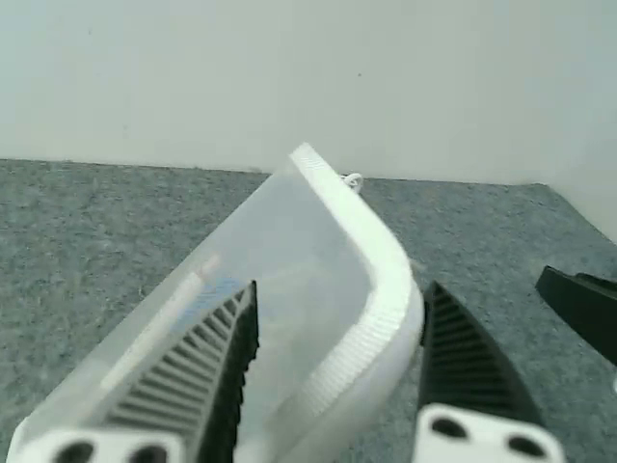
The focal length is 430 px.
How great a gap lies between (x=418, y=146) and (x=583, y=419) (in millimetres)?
312

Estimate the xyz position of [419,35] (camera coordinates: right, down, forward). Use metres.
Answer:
(0.106, -0.191, 0.414)

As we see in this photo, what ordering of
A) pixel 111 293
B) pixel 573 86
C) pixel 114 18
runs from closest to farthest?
pixel 111 293 < pixel 114 18 < pixel 573 86

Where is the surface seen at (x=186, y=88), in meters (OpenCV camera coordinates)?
(-0.113, -0.138, 0.407)

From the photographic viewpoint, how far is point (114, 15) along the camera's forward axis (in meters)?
0.356

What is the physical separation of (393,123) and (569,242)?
0.238 meters

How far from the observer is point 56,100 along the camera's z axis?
38.6 centimetres

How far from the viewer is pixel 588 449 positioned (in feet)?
0.989

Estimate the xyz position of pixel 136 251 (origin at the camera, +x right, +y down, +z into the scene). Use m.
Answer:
(-0.131, 0.011, 0.334)

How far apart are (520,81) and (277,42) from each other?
26.9 centimetres

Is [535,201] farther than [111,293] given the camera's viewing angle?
Yes

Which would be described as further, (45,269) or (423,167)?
(423,167)

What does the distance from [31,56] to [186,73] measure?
12.4 cm

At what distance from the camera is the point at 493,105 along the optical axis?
1.602 feet

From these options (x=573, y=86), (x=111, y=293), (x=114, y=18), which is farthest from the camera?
(x=573, y=86)

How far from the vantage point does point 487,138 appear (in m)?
0.521

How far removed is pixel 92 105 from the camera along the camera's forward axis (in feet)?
1.304

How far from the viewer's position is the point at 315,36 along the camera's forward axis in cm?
39.7

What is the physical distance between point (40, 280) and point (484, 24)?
1.439 ft

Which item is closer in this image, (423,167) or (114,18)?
(114,18)

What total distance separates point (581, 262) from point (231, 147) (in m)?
0.392

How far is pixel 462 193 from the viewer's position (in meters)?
0.515

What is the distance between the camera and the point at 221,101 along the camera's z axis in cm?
42.2
